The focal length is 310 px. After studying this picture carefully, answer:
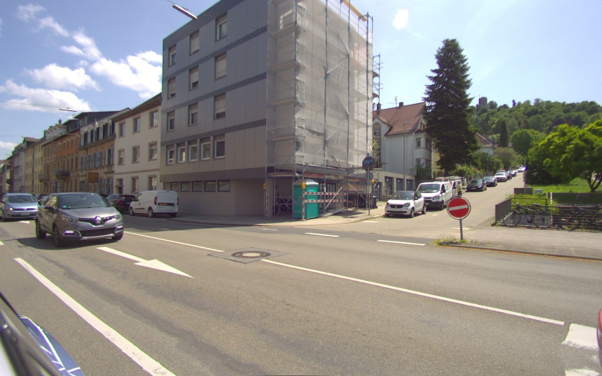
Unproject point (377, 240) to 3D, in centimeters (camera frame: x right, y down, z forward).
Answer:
(263, 169, 1011)

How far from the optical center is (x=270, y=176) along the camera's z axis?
17872mm

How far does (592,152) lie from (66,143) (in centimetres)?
6719

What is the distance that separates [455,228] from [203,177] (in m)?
16.7

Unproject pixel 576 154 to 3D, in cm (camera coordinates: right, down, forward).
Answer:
(2154, -245, 2408)

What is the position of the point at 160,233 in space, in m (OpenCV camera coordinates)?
(-5.19, 1.74, 11.97)

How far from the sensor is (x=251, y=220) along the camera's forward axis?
58.2ft

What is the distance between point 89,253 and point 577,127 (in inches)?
1397

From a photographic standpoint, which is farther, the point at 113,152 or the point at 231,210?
the point at 113,152

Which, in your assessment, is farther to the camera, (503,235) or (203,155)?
(203,155)

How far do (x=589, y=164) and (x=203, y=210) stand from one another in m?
28.8

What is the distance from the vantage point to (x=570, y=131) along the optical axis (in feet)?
88.2

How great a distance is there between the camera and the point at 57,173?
48919mm

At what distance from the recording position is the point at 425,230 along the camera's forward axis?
13153 millimetres

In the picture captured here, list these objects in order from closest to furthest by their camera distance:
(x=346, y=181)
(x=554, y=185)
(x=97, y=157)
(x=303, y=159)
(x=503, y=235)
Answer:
1. (x=503, y=235)
2. (x=303, y=159)
3. (x=346, y=181)
4. (x=554, y=185)
5. (x=97, y=157)

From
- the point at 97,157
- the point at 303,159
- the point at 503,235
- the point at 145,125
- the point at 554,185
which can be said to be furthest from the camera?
the point at 97,157

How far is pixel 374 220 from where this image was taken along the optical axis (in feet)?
58.4

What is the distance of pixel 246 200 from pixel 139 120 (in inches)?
725

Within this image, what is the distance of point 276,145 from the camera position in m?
18.7

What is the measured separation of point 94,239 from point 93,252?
223cm

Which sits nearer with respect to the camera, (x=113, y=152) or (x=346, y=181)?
(x=346, y=181)

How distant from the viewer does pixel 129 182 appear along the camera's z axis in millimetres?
32766

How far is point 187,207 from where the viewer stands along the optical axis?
81.8 feet
